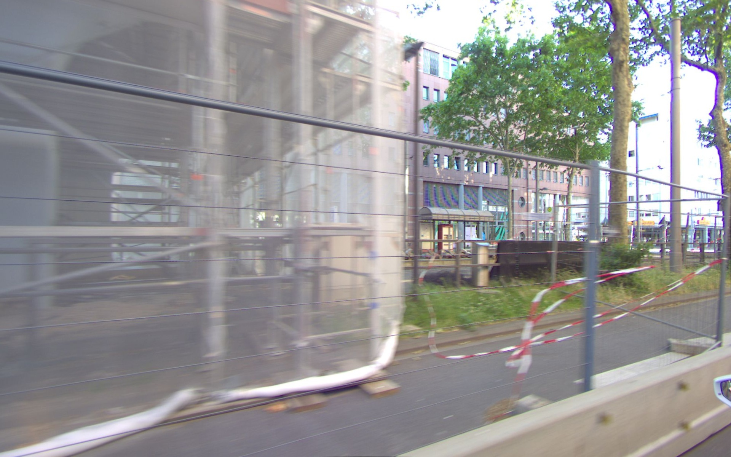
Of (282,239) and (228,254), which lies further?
(282,239)

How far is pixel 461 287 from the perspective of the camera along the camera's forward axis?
7.40 m

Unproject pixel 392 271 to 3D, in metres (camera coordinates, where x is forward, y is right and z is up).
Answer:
(5.15, 0.33, -0.53)

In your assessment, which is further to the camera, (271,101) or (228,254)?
(228,254)

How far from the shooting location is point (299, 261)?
3383 mm

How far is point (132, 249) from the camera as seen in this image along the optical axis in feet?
9.36

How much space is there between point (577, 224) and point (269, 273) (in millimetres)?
2513

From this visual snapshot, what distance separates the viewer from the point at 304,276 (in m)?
3.46

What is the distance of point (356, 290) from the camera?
6269 millimetres

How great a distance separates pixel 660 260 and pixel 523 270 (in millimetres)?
6726

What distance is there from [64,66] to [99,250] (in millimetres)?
1901

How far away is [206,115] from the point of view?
3150 millimetres

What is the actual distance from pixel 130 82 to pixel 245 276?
2.21m

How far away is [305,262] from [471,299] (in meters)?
4.21

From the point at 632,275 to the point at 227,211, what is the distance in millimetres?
9532

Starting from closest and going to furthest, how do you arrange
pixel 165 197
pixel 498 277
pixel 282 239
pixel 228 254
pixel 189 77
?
pixel 189 77, pixel 165 197, pixel 228 254, pixel 282 239, pixel 498 277

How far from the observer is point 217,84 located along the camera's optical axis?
1.40 metres

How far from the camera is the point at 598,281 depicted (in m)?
8.57

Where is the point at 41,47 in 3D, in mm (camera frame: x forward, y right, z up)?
(1136, -991, 536)

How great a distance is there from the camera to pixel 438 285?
7217mm

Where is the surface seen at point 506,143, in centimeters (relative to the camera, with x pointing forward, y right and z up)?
(224, 83, 50)

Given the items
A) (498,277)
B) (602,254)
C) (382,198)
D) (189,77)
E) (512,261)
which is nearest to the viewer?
(189,77)

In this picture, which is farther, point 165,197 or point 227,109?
point 227,109
